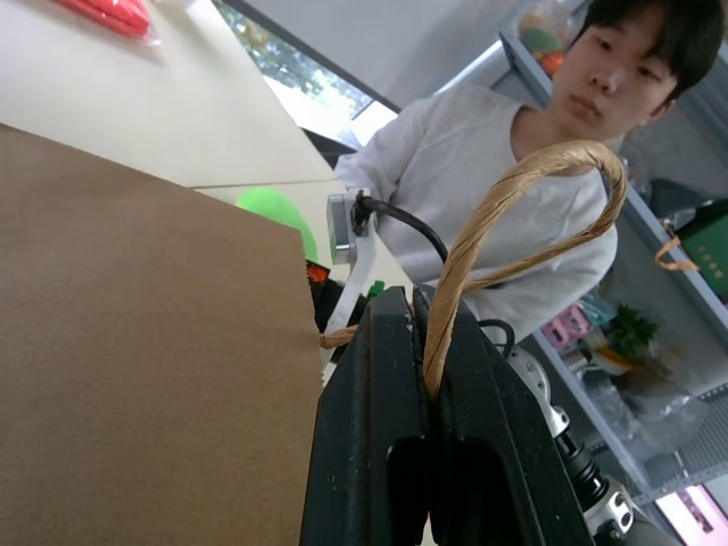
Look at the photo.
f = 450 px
I need to know if the spot at column 457, row 135 is closer than 60 centimeters to the camera. -> no
Camera distance of the spot at column 408, row 131 in centimetres? -> The depth of the spot at column 408, row 131 is 82.0 centimeters.
What depth does the camera see the spot at column 428, row 342 at in centimetres? -> Along the camera's viewing axis, the spot at column 428, row 342 is 6.8 centimeters out.
Compared with the spot at column 100, row 387, is the spot at column 552, row 118 closer to the camera? -> no
Estimate the distance that separates the spot at column 100, row 387 and the spot at column 552, row 118. [centimetres] -> Going straight from the spot at column 100, row 387 to the spot at column 552, row 118 covers 74.4 centimeters.
